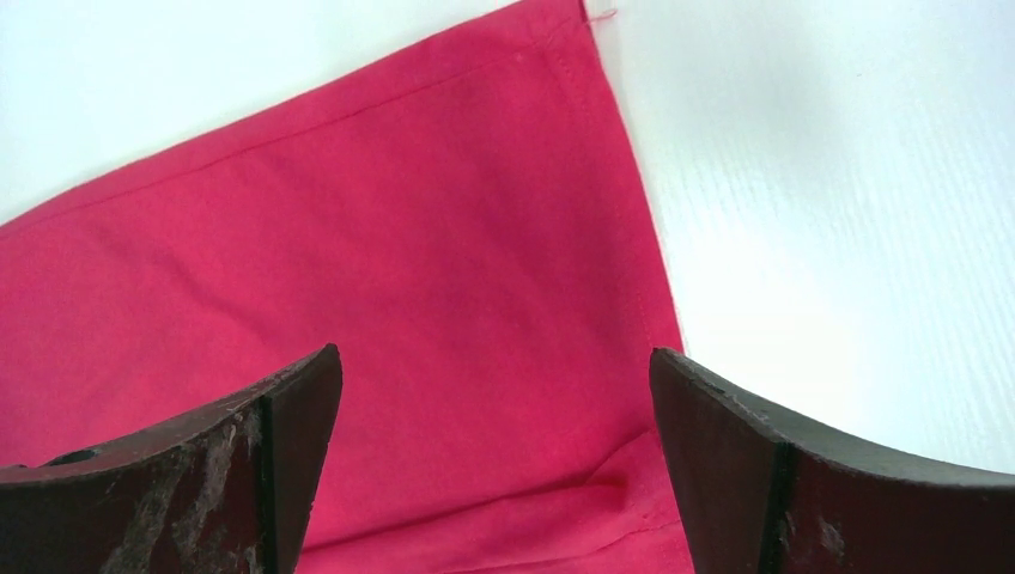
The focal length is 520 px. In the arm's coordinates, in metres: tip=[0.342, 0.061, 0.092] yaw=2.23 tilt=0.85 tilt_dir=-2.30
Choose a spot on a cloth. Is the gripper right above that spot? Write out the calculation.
Cloth: pixel (407, 220)
Going straight down, the gripper lands at: (532, 331)
Offset right in the image ≈ -0.055 m
Offset up in the image ≈ 0.048 m
Image right, in the arm's axes = (cos(yaw), sin(yaw)) = (cos(2.23), sin(2.23)) = (-0.612, 0.790)
Image up, in the arm's axes = (-sin(yaw), cos(yaw)) = (-0.790, -0.612)
Move = offset right * image right + offset up * image up = -0.055 * (-0.612, 0.790) + 0.048 * (-0.790, -0.612) = (-0.004, -0.073) m
Target = tip + move = (0.342, 0.061) + (-0.004, -0.073) = (0.338, -0.012) m
Length of the move = sqrt((-0.004)^2 + (-0.073)^2) = 0.073 m
Lined up (within 0.02 m)? 0.073 >= 0.02, so no
